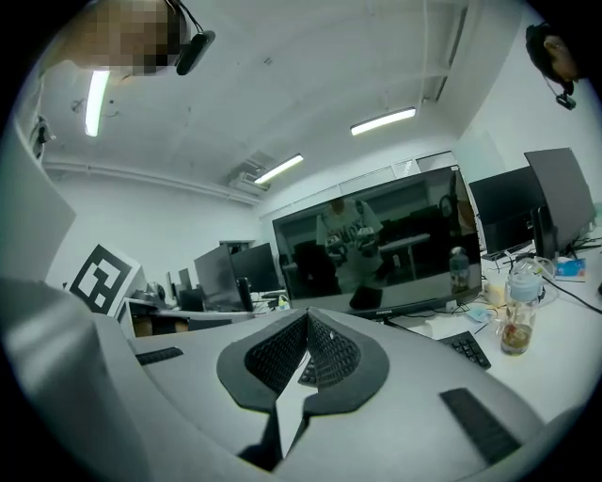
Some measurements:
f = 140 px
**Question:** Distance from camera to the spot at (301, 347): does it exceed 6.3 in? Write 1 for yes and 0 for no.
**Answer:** 0

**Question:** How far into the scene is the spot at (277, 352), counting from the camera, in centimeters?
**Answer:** 6.6 cm.

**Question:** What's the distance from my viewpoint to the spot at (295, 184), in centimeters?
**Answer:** 333.3 cm.

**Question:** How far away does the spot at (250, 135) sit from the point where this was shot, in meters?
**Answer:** 2.343 m.

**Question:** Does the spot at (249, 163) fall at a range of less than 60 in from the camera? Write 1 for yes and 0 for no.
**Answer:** 0

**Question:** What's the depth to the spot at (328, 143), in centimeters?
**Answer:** 288.6 cm.

